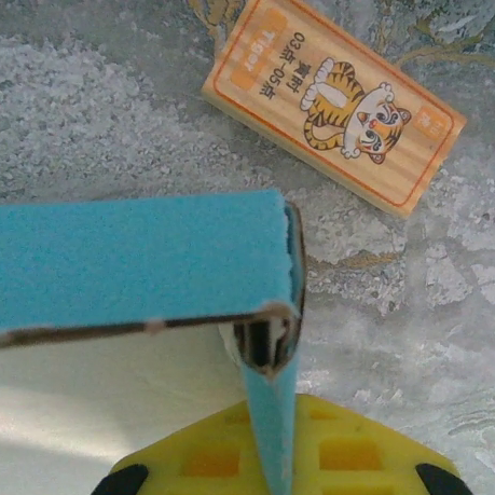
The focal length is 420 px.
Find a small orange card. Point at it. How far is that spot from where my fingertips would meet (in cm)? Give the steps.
Where the fingertips would meet: at (281, 418), depth ≈ 9.3 cm
Small orange card: at (290, 76), depth ≈ 9.7 cm
Forward = object depth - fingertip depth = 9.7 - 9.3 = 0.4 cm
Right of the fingertips ≈ 0.2 cm
Down from the fingertips ≈ -7.8 cm
Straight-line distance = √(forward² + right² + down²) = √(0.4² + 0.2² + (-7.8)²) = 7.8 cm
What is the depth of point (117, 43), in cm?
10.4
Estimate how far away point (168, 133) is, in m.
0.110
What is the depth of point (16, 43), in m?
0.102
